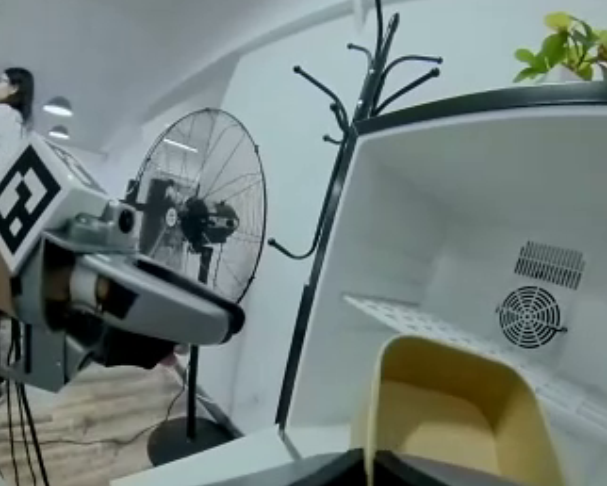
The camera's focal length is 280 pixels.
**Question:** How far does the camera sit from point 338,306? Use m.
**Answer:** The camera is 0.363 m from point 338,306.

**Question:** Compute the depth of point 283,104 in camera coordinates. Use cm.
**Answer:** The camera is 135.9 cm from point 283,104.

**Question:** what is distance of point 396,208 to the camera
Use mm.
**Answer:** About 382 mm from the camera.

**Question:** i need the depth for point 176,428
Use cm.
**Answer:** Around 122.0 cm.

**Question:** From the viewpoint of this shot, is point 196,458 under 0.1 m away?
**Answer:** nope

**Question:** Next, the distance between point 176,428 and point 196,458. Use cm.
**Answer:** 119.7 cm

